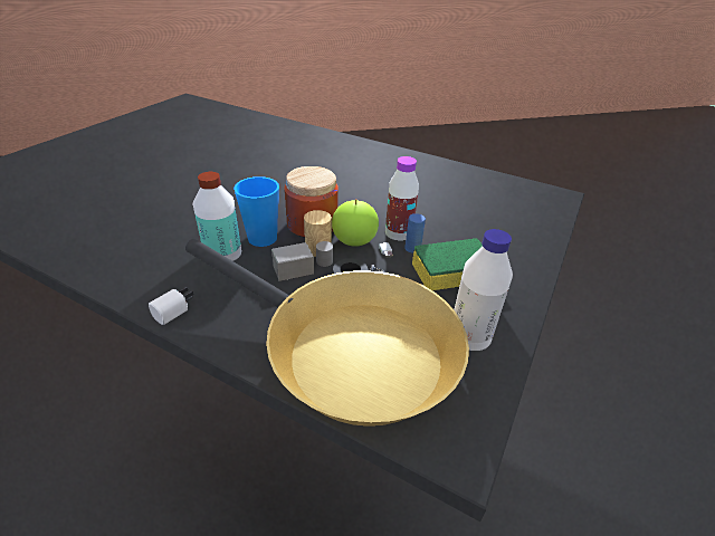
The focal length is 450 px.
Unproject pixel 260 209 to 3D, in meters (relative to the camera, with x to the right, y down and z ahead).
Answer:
(-0.149, -0.091, 0.690)

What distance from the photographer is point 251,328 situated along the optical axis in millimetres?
596

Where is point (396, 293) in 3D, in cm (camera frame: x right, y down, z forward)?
(5.4, 3.5, 62.5)

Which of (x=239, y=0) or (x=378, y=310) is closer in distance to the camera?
(x=378, y=310)

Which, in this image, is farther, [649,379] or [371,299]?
[649,379]

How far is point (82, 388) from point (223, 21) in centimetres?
209.3

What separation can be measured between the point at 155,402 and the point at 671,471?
1508 mm

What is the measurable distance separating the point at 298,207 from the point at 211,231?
0.14 metres

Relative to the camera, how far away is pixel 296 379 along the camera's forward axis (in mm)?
530

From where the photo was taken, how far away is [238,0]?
2.47 metres

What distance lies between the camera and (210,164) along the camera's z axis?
3.186ft

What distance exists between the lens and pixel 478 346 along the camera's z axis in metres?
0.57

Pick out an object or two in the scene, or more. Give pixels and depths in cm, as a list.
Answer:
- cup (258, 209): 68.9 cm
- cylinder (415, 231): 71.5 cm
- bottle (217, 217): 65.0 cm
- plug (170, 305): 58.6 cm

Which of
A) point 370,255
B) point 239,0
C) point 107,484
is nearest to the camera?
point 370,255

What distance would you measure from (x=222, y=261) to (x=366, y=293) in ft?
0.66

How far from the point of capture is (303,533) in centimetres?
109.1

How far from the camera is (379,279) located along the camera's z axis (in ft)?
2.06

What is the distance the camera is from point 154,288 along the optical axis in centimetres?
65.1
